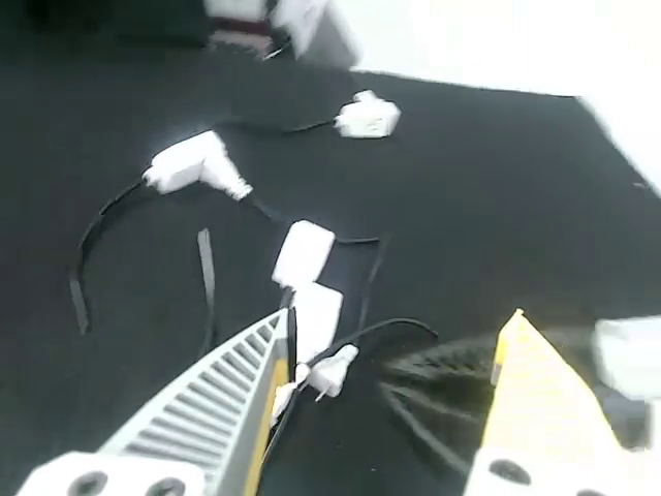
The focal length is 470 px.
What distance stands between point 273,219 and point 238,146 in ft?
0.282

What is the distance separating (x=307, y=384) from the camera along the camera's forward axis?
30.9cm

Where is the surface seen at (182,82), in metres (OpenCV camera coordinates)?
(-0.131, -0.153, 0.453)

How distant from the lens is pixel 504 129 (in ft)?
1.977

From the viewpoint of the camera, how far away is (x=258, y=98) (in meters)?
0.475

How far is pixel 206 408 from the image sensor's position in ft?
0.303

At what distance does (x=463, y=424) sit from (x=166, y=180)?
277 mm

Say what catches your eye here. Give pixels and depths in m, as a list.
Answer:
- small two-prong plug (329,374): 0.304 m

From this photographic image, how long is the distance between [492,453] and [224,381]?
2.09 inches

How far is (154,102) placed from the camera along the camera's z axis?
42.3 cm

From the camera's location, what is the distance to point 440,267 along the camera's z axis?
41.6cm

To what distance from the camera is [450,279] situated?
0.412 meters

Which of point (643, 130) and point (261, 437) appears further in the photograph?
point (643, 130)

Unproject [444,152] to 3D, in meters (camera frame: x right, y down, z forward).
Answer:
(0.141, -0.099, 0.527)

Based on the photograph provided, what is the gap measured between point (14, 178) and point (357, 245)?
26.1cm

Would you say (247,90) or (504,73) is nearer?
(247,90)

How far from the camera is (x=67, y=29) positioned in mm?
445

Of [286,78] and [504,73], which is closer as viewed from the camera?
[286,78]
